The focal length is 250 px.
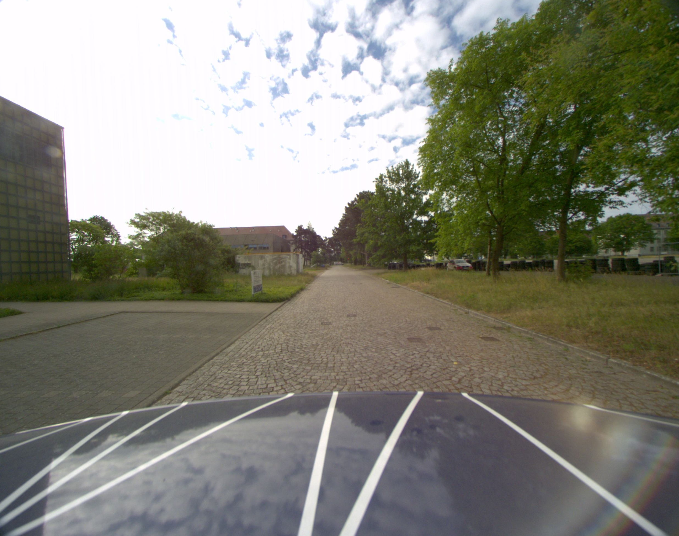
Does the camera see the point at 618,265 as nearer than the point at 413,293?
No

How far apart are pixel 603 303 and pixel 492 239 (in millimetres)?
6356

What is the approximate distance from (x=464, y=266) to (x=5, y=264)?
110 ft

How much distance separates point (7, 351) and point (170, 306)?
4.81 meters

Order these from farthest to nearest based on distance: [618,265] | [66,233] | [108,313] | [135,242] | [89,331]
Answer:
[135,242] → [618,265] → [66,233] → [108,313] → [89,331]

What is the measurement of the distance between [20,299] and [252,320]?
36.5ft

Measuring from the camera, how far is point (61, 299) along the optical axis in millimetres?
10066

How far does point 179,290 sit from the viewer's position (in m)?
13.4

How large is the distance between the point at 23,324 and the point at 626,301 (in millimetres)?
16257

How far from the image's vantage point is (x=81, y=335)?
5.90 metres

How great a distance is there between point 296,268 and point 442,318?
19033mm

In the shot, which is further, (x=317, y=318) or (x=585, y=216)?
(x=585, y=216)

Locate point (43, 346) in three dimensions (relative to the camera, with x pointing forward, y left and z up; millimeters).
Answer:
(5156, 6185, -1630)

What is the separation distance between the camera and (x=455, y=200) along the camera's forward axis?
12.4m

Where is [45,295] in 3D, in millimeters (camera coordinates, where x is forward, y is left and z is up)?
(10329, 12323, -1176)

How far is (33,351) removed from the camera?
15.9 feet

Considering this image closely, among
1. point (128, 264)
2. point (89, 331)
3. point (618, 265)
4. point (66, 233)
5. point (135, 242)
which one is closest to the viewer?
point (89, 331)

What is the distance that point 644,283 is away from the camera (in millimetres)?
8222

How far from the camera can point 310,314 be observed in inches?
335

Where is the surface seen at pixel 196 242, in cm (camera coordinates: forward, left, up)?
(1084, 623, 110)

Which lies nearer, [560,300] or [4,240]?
[560,300]

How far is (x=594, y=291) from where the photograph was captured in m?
7.96

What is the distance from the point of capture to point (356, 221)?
2123 inches
